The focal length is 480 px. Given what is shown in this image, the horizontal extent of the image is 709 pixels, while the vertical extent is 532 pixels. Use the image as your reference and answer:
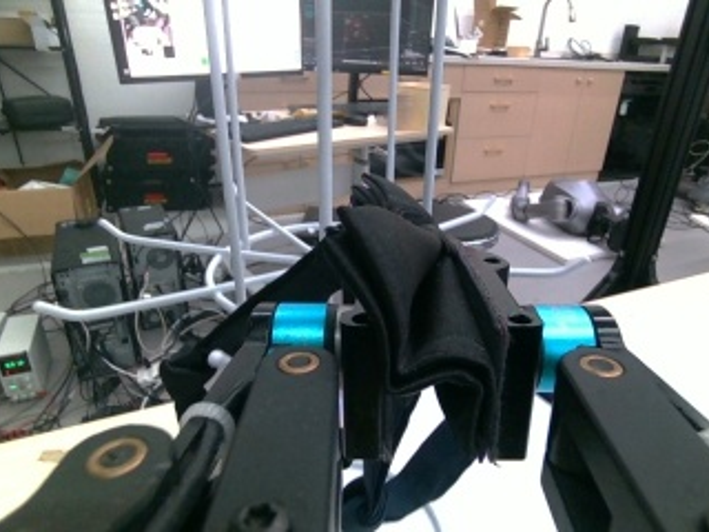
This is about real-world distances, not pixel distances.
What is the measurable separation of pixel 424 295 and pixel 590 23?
4065 millimetres

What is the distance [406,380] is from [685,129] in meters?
1.510

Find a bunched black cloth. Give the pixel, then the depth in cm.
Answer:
(426, 304), 9.5 cm

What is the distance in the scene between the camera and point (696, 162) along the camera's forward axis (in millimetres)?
3158

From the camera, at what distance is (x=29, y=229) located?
2091 millimetres

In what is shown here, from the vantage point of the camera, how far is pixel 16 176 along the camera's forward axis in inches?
90.26

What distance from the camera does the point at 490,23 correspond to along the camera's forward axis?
3046 millimetres

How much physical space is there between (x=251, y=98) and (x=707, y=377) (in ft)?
7.487

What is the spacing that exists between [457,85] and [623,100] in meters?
1.432

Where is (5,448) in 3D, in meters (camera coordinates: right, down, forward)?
(-0.282, 0.148, 0.398)

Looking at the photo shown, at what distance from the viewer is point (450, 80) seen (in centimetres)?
273.7

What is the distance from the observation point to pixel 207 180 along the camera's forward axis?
104.46 inches

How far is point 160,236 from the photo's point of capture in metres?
1.573

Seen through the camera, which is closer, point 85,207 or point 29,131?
point 85,207

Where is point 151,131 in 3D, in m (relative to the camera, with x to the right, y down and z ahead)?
(-1.034, -0.686, 2.495)

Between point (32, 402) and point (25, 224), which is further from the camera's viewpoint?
point (25, 224)

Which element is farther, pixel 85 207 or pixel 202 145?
pixel 202 145

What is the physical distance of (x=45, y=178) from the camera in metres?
2.297
